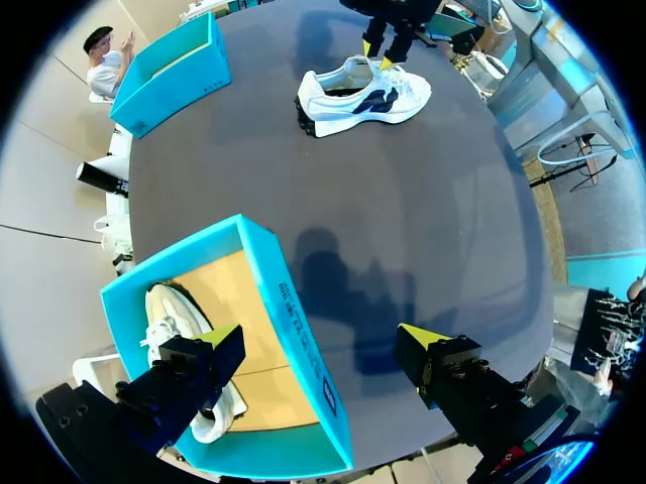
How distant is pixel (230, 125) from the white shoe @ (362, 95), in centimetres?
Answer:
26.9 cm
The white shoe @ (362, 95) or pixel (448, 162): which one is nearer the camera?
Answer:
the white shoe @ (362, 95)
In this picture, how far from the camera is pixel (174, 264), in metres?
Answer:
0.251 m
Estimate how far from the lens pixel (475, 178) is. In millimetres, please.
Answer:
346 mm
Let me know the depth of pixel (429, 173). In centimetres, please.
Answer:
34.8 cm
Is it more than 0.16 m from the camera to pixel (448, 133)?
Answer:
yes
